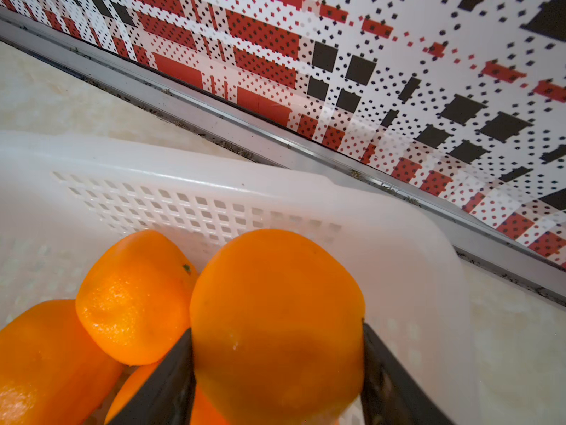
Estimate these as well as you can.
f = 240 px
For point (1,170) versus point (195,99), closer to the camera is point (1,170).
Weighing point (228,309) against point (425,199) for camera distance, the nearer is point (228,309).
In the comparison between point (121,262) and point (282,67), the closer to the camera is point (121,262).
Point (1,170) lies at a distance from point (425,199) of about 33.2cm.
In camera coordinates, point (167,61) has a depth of 26.1cm.
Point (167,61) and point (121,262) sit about 23.0cm from each other.
